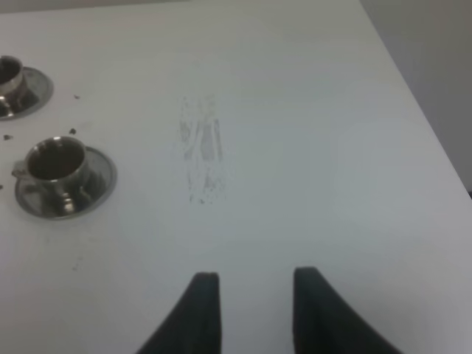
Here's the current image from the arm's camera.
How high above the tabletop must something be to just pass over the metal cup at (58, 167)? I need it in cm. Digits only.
4.4
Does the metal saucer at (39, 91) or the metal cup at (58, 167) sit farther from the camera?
metal saucer
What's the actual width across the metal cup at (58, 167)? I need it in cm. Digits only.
6.1
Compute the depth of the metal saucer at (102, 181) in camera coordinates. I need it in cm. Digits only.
45.7
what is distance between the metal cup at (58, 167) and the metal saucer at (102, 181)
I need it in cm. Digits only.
4.3
